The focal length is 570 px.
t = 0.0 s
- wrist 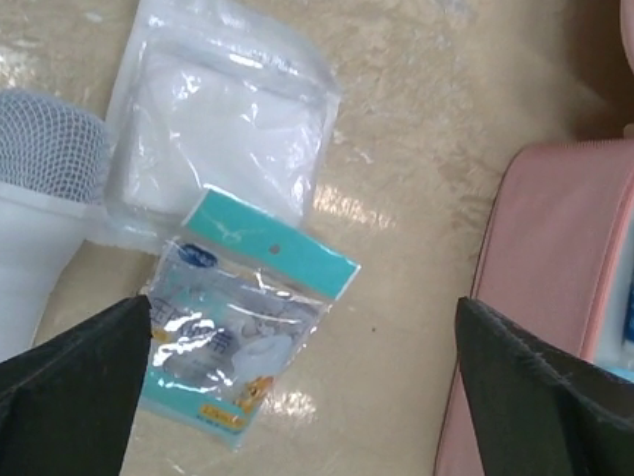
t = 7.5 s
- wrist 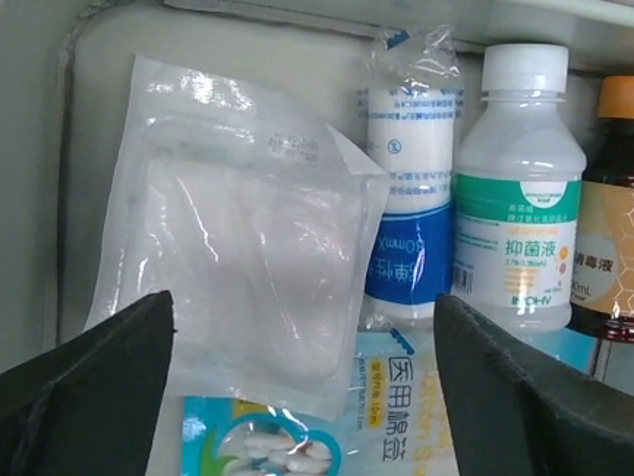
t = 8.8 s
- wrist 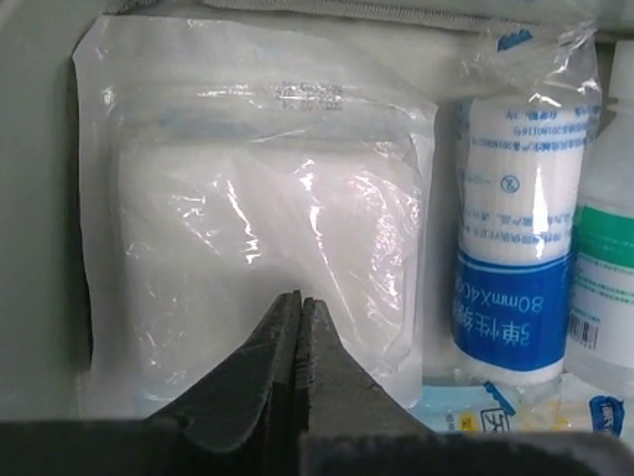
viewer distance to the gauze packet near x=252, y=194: 141 mm
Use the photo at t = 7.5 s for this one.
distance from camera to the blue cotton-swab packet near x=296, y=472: 220 mm
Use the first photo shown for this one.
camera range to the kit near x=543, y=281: 266 mm
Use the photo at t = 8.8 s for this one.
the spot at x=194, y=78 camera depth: 142 mm
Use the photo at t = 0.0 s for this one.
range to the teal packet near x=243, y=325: 239 mm
